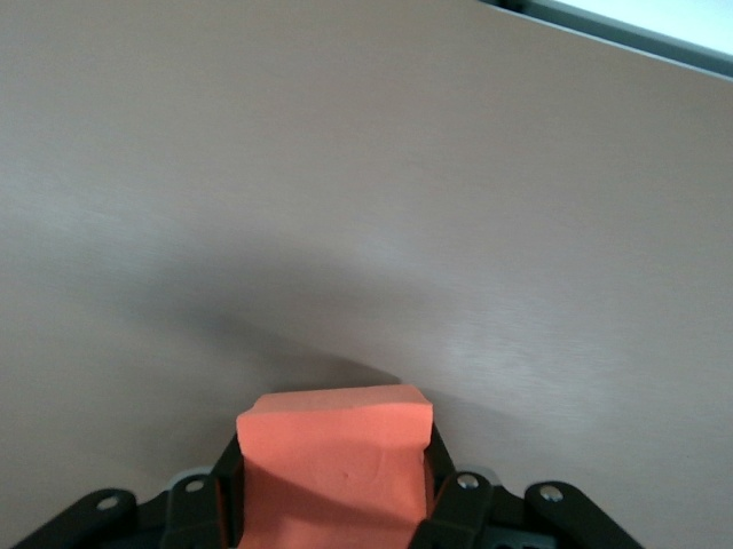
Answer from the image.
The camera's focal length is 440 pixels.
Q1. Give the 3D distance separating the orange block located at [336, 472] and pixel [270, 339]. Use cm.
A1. 8.6 centimetres

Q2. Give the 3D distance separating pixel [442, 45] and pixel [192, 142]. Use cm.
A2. 13.1 centimetres

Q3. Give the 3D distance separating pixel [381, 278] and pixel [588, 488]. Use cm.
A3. 12.9 centimetres

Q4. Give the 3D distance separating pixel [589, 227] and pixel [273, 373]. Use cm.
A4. 16.0 centimetres

